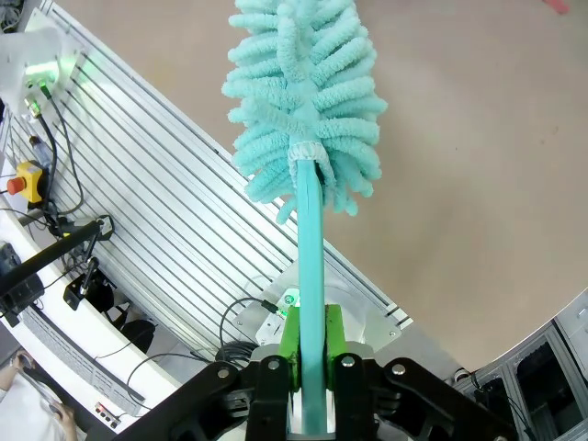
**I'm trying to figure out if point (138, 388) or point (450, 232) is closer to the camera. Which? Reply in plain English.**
Between point (138, 388) and point (450, 232), the lens is nearest to point (450, 232).

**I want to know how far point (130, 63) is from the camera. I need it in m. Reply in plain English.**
Measured from the camera, point (130, 63) is 0.349 meters away.

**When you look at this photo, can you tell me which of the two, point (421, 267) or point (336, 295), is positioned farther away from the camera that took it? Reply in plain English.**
As for point (421, 267) and point (336, 295), the farther away is point (336, 295).

